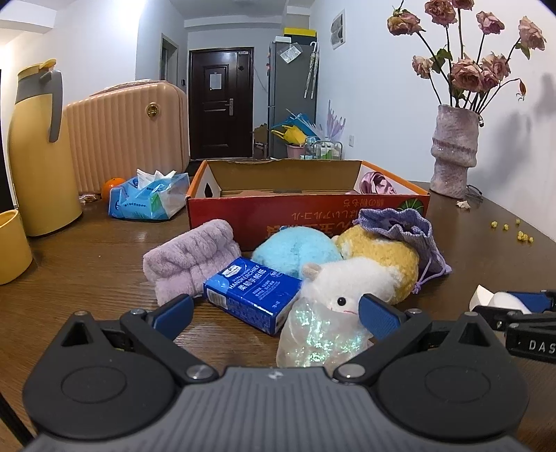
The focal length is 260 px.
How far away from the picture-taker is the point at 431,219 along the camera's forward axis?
1.403ft

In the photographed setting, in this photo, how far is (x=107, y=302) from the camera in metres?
0.21

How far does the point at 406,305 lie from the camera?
225mm

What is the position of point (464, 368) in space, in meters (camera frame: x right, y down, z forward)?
(0.051, 0.037, 0.050)

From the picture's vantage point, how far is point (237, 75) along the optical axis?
3.92 metres

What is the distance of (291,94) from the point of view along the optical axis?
2.70m

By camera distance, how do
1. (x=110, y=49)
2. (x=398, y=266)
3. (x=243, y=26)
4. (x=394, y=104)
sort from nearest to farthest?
1. (x=398, y=266)
2. (x=394, y=104)
3. (x=110, y=49)
4. (x=243, y=26)

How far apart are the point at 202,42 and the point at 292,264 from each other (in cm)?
486.1

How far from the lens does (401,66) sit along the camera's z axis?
3.378ft

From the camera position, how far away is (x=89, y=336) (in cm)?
7.0

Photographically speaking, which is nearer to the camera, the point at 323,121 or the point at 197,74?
the point at 323,121

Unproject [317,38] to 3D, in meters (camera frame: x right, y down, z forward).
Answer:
(0.478, -2.263, 2.388)

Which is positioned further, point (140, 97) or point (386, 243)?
point (140, 97)

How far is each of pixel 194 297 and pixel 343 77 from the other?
221.0 cm

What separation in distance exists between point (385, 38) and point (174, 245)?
1.60 meters

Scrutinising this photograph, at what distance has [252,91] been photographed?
13.415 ft

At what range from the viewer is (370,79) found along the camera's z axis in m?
1.39

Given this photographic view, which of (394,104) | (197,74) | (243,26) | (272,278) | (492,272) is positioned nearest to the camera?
(272,278)

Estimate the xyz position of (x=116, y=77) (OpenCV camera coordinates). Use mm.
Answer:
(-1664, -1607, 1959)

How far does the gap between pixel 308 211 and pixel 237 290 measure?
0.451 feet

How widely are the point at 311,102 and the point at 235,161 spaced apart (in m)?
2.71

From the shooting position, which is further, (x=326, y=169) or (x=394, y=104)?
(x=394, y=104)

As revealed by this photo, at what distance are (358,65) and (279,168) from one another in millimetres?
1600
